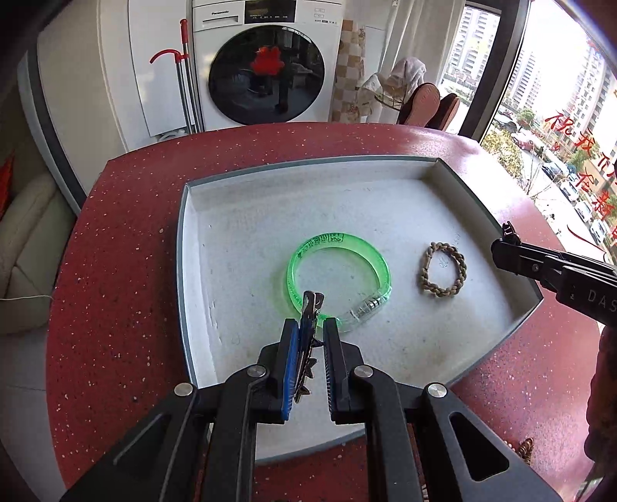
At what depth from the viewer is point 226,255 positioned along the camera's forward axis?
18.1cm

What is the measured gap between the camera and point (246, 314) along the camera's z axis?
0.157 meters

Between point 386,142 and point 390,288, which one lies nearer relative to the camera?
point 390,288

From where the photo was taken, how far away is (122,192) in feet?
0.727

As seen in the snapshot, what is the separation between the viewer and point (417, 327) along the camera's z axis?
0.525 feet

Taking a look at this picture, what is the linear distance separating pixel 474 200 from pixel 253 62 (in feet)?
3.121

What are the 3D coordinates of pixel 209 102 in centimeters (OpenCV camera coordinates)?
(-42.8, -68.3, 77.1)

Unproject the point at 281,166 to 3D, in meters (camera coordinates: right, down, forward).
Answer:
(-0.026, -0.088, 0.201)

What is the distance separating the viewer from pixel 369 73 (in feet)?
2.935

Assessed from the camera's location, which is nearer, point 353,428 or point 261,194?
point 353,428

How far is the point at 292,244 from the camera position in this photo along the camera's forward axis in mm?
191

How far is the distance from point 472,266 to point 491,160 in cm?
35.8

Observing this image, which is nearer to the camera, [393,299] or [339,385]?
[339,385]

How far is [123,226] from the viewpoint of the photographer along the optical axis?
7.65 inches

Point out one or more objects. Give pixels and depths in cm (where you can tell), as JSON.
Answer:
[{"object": "window", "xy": [579, 131]}, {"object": "metal hair clip", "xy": [309, 309], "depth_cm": 13.0}, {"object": "green bangle", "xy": [339, 278]}, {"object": "braided bracelet", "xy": [444, 270]}, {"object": "grey tray", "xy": [185, 270], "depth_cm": 14.0}]

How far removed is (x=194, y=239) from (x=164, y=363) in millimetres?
101

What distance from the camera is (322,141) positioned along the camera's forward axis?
29.8 cm

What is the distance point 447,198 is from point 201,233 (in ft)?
0.895
